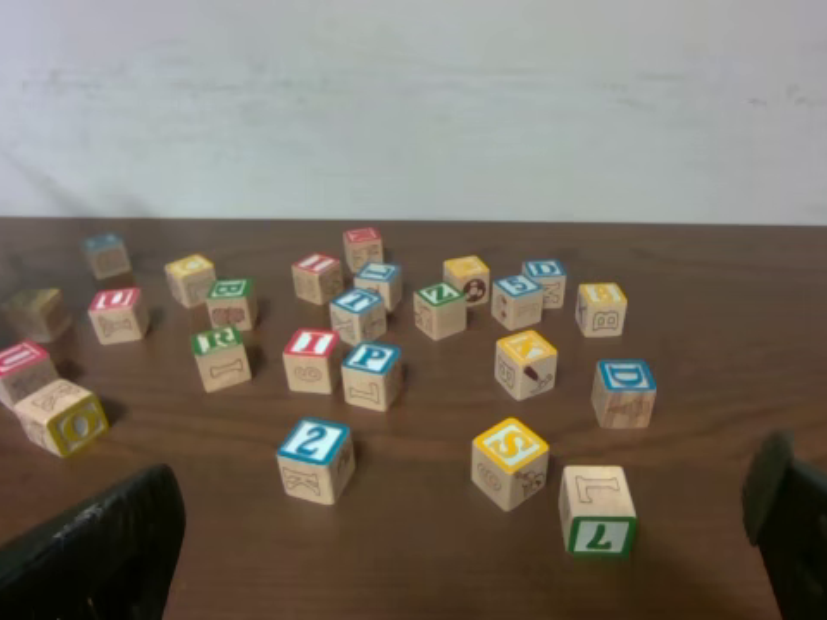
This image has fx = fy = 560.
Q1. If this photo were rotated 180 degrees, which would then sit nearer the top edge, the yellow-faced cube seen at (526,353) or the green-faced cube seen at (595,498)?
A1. the green-faced cube

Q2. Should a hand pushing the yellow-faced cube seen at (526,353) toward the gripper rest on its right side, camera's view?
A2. yes

